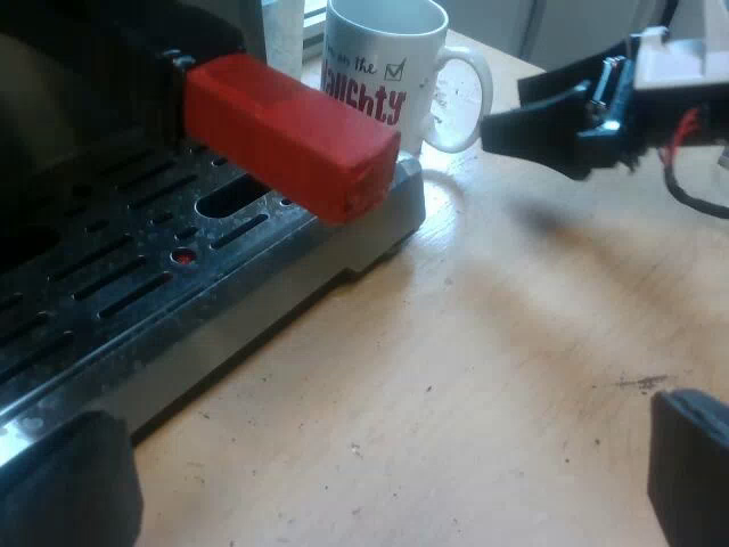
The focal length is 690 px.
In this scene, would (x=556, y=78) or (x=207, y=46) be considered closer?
(x=207, y=46)

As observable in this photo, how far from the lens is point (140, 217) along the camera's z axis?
33.0 cm

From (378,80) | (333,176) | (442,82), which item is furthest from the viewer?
(442,82)

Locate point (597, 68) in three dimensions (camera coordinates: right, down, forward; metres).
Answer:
(0.133, -0.132, 0.414)

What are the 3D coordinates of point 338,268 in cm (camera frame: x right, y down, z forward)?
(-1.9, -1.2, 36.9)

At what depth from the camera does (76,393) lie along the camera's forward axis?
0.25 metres

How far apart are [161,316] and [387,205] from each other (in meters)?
0.15

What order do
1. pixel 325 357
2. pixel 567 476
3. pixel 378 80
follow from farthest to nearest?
1. pixel 378 80
2. pixel 325 357
3. pixel 567 476

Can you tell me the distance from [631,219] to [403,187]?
0.19 metres

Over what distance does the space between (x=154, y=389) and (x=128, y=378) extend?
1.7 centimetres

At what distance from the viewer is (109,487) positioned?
110 mm

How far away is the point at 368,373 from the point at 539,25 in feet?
3.65

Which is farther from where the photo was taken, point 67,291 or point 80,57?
point 67,291

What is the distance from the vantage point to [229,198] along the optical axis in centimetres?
35.9

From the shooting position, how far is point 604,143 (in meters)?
0.36

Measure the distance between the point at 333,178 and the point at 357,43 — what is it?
0.32 metres

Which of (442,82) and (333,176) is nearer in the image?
(333,176)

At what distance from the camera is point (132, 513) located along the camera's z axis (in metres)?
0.12

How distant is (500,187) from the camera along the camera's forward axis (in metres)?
0.49

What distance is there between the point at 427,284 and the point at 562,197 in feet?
0.49

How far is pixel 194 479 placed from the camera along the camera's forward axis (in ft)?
0.97

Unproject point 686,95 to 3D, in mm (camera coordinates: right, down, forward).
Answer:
(153, -96, 340)

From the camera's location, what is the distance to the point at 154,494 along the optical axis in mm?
287
